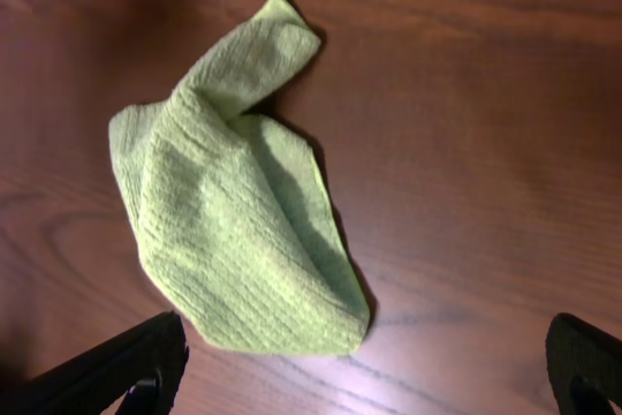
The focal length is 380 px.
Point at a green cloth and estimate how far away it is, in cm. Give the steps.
Location: (244, 259)
Opposite edges: (207, 53), (261, 352)
Size in pixels = √((261 - 207)² + (352 - 53)²) = 304 px
Physical size ≈ 20.2 cm
Depth = focal length · physical size / size in pixels = 380 · 20.2 / 304 = 25.2 cm
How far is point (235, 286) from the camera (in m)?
0.266
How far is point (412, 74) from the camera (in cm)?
25.8
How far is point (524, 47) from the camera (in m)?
0.236
